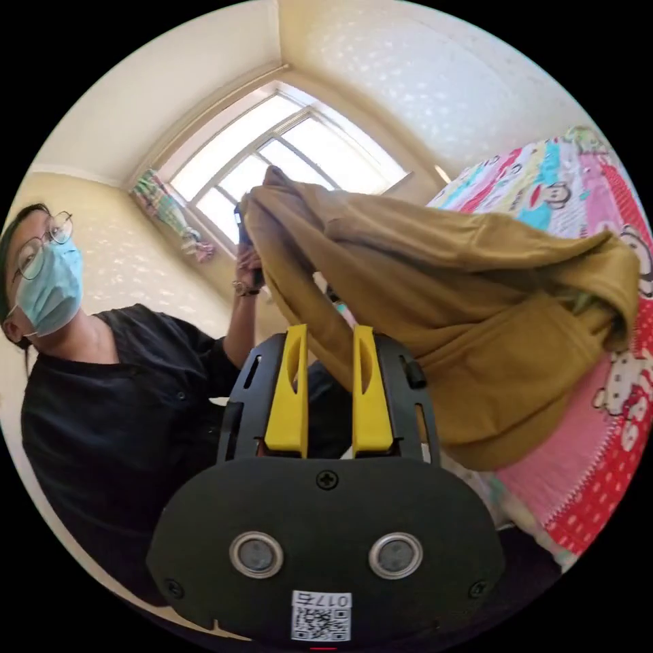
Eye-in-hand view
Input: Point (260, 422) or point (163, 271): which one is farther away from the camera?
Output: point (163, 271)
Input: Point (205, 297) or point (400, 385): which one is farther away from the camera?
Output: point (205, 297)
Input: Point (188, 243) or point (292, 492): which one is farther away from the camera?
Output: point (188, 243)
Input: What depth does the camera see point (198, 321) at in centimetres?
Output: 105.5
